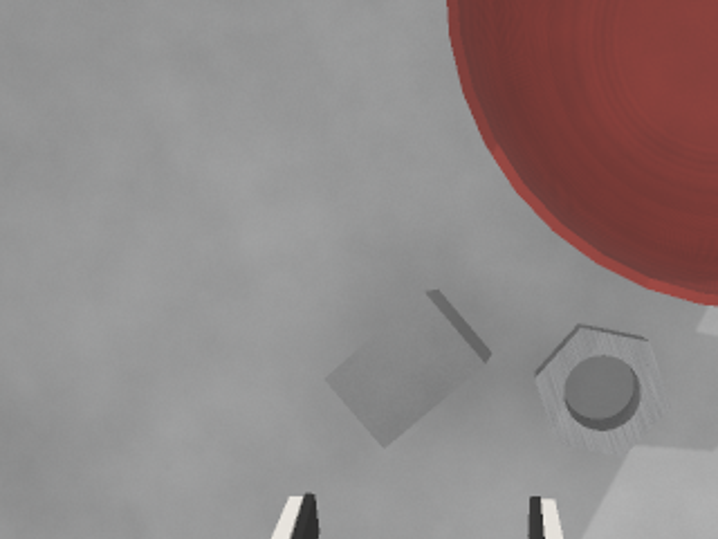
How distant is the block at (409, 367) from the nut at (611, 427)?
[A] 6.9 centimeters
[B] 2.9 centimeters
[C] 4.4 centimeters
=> A
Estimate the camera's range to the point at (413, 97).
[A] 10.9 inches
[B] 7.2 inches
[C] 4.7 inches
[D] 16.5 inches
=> A
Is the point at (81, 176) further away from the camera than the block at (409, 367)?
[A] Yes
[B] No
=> A
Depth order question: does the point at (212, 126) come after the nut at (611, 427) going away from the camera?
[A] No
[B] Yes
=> B
